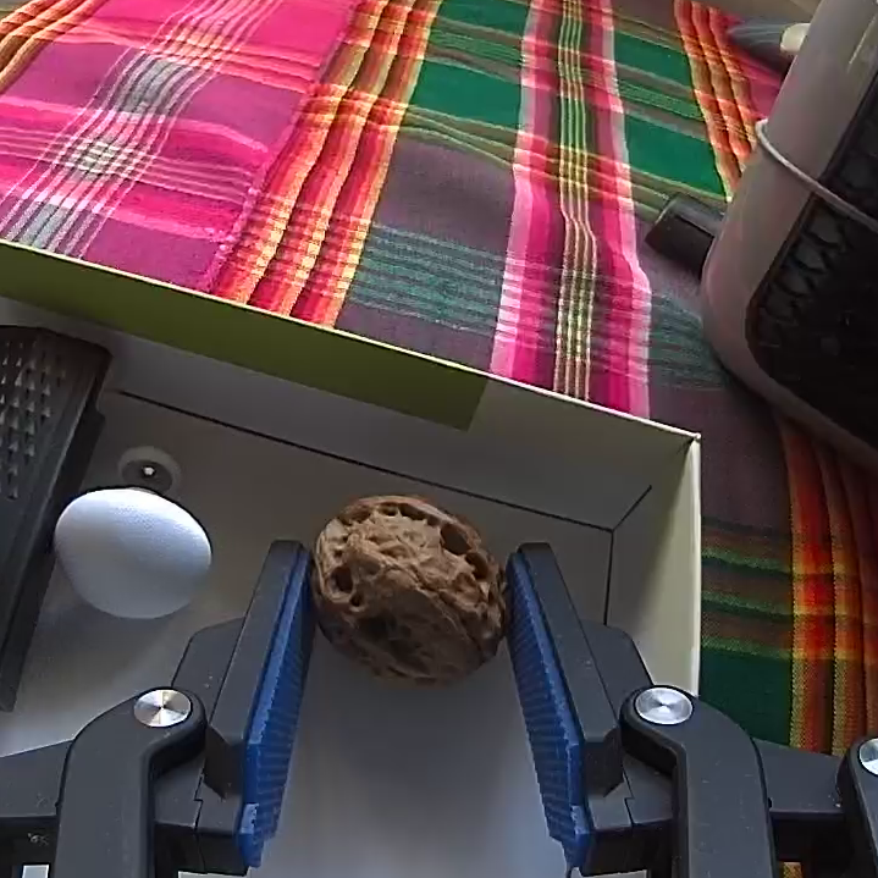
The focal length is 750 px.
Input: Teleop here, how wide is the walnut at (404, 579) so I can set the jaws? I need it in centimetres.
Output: It measures about 2.8 cm.
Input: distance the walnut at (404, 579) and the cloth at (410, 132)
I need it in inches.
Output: Roughly 6.0 in in a straight line.
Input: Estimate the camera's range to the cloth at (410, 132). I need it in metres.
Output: Roughly 0.216 m from the viewpoint.
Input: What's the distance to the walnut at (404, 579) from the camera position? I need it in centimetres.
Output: Depth: 10.0 cm.
